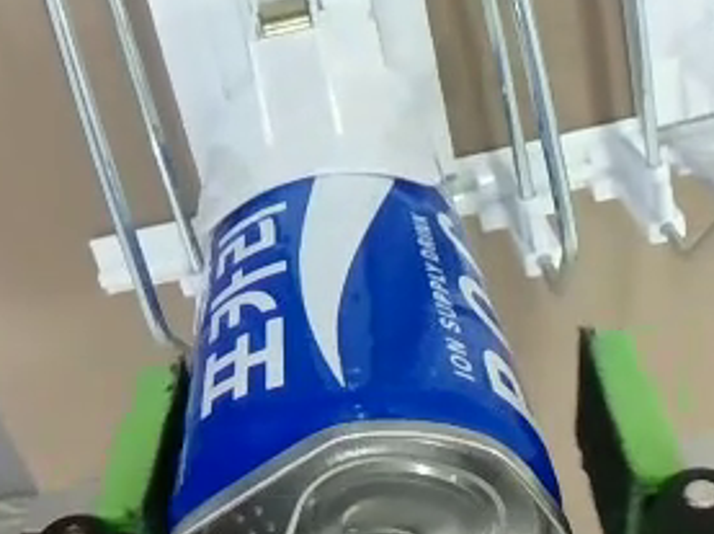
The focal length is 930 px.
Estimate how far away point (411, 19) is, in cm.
22.1
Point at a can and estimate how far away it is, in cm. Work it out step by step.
Pixel: (344, 352)
Endpoints: (169, 500), (513, 369)
Size in pixels = √((513 - 169)² + (500 - 369)²) = 368 px
True size ≈ 4.7 cm
Depth = focal length × true size / size in pixels = 930 × 4.7 / 368 = 11.9 cm
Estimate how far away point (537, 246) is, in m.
0.236
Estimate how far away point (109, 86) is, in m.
0.228
